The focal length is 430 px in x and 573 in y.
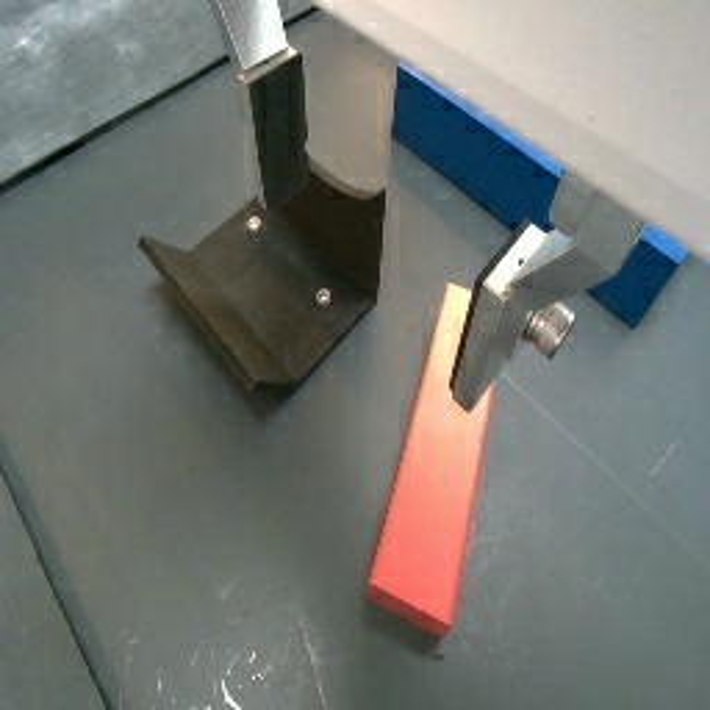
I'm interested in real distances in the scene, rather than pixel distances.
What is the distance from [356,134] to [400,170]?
0.05m

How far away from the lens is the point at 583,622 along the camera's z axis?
0.713ft

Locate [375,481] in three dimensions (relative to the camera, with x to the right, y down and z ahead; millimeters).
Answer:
(17, 55, 249)

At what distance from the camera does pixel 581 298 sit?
309 mm

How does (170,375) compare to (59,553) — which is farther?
(170,375)

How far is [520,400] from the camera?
0.894ft

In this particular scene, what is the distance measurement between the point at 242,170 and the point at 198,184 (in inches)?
1.48

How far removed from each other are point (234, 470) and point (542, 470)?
18.0cm

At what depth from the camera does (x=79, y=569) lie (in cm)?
22.7

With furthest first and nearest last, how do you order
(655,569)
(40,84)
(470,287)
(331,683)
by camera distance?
1. (40,84)
2. (470,287)
3. (655,569)
4. (331,683)

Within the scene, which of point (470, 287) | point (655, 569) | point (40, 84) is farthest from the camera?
point (40, 84)

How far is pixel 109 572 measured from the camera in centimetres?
22.6

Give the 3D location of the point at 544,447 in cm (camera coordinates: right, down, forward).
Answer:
(11.9, 4.2, 25.9)

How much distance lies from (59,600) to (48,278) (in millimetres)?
180

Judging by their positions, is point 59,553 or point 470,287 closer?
point 59,553

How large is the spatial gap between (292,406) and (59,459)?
5.47 inches

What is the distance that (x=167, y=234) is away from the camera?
1.093 feet

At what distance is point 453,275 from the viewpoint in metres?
0.32

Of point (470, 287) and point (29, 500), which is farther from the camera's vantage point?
point (470, 287)

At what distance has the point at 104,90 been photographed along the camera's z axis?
38.1 cm

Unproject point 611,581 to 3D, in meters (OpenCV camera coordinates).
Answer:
(0.139, 0.090, 0.226)

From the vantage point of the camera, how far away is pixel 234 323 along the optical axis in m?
0.27

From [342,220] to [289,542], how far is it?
0.15 meters
